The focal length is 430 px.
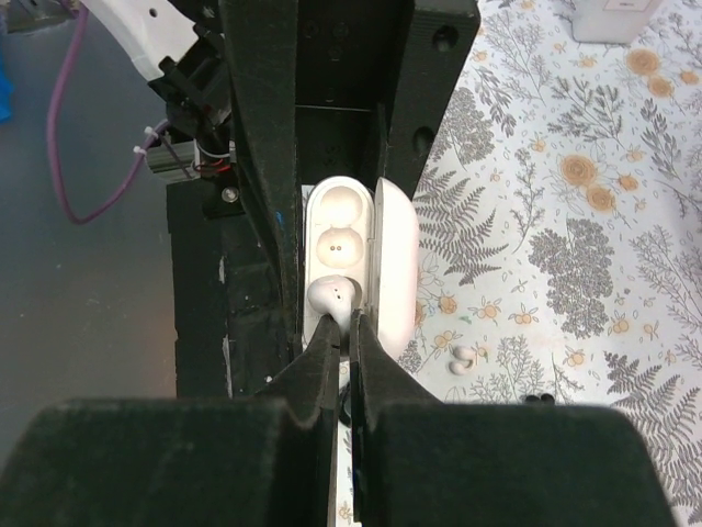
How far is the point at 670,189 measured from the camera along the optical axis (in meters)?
0.47

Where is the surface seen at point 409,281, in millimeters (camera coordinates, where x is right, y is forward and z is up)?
(19, 138, -4)

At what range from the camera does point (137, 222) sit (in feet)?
1.64

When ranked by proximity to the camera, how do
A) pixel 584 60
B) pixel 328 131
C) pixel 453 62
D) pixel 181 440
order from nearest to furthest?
pixel 181 440 → pixel 453 62 → pixel 328 131 → pixel 584 60

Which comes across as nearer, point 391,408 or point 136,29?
point 391,408

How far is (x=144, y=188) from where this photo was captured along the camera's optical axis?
51.2cm

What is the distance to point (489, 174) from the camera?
0.49 metres

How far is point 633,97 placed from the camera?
1.685 ft

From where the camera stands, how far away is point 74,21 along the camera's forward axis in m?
0.60

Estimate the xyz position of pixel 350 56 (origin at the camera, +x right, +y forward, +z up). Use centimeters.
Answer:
(0.0, 14.8, 7.3)

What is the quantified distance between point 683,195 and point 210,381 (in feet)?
1.80

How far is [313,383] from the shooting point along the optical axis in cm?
8.6

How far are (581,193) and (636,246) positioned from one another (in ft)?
0.26

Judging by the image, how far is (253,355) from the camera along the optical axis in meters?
0.44

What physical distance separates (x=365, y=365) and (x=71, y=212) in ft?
1.77

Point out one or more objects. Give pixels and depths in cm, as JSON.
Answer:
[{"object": "white earbud", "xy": [333, 298], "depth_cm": 14.0}]

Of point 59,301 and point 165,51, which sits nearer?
point 165,51

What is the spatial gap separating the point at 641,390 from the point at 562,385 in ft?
0.24
